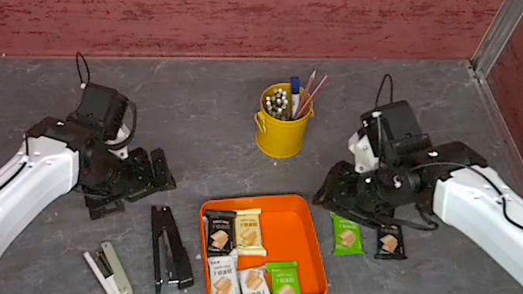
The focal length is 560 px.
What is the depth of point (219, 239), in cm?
93.0
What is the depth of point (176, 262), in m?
0.914
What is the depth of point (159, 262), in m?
0.917
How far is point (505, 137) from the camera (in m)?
1.181
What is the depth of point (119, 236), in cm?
96.5
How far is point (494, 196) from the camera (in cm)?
55.9
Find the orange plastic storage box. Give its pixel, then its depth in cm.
(263, 253), 94.0 cm
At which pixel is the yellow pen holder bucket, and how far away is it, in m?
(279, 138), 1.041 m
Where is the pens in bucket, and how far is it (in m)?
(292, 104), 1.045 m
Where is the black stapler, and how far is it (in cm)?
(172, 265), 91.3 cm
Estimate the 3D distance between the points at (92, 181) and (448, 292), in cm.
61.1
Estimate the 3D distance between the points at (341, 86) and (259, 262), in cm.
45.9
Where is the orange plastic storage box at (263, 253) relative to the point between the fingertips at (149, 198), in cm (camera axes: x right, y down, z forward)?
18.9, 9.9, 4.4
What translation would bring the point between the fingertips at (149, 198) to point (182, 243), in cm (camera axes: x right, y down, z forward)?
5.4, 8.3, 4.6
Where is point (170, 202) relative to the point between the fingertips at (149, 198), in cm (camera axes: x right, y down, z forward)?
3.0, 2.4, 11.4
